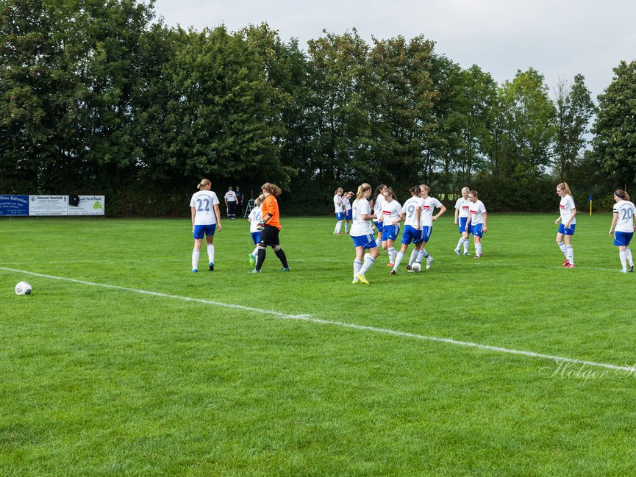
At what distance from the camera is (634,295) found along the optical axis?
1128 centimetres

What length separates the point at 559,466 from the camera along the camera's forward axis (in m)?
4.40

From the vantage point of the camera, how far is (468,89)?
72.7 metres

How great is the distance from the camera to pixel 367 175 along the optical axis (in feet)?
173

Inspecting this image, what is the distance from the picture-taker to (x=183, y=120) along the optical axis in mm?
44004

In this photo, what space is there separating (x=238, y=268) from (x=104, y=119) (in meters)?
31.0

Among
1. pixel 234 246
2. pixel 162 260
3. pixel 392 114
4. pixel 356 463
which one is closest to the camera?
pixel 356 463

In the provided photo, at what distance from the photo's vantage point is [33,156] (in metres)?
43.0

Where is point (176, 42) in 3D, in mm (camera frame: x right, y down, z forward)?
(-8875, -12279, 46098)

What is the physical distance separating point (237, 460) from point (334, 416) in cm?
101

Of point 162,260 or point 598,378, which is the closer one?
point 598,378

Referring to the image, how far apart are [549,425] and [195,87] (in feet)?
137

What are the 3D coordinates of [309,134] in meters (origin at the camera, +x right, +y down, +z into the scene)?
(-0.63, -7.62, 53.19)

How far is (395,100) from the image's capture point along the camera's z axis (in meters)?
54.1

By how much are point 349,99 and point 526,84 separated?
1119 inches

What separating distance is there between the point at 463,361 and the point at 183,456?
327 cm

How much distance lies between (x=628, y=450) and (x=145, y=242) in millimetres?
19278

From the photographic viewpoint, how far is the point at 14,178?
43.3 m

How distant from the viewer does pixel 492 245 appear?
2193 cm

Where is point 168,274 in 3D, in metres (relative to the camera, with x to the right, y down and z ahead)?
(-2.83, 0.68, 14.11)

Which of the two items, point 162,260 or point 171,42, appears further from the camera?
point 171,42

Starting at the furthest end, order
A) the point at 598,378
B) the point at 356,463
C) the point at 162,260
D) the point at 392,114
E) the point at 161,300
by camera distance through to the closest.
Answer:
the point at 392,114 → the point at 162,260 → the point at 161,300 → the point at 598,378 → the point at 356,463
